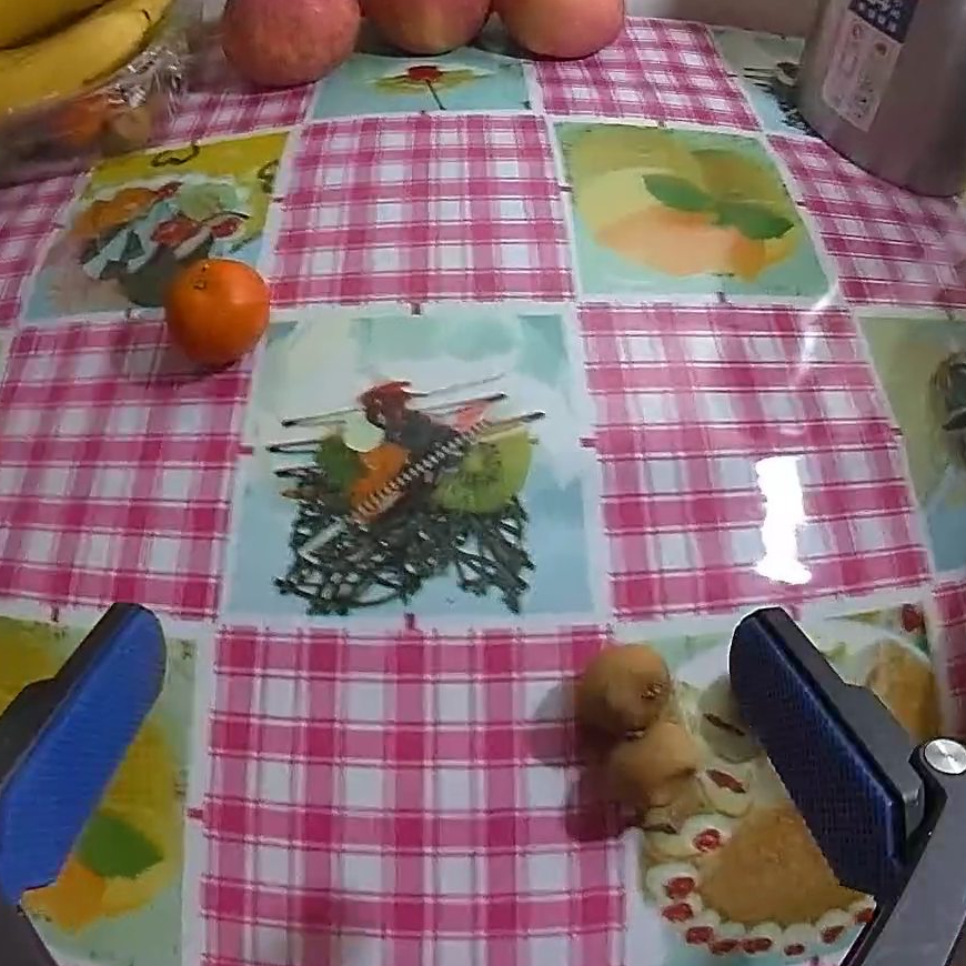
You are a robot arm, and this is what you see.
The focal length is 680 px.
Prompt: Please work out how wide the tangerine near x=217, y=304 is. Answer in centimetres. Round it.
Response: That'd be about 4 centimetres.

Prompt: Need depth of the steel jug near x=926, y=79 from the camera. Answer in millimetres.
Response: Approximately 249 millimetres.

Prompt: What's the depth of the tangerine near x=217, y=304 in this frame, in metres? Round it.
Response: Somewhere near 0.23 metres.

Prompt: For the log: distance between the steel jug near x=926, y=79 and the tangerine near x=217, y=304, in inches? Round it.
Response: Estimated: 14 inches.

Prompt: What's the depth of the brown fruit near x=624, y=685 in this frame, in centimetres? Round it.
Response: The depth is 17 centimetres.

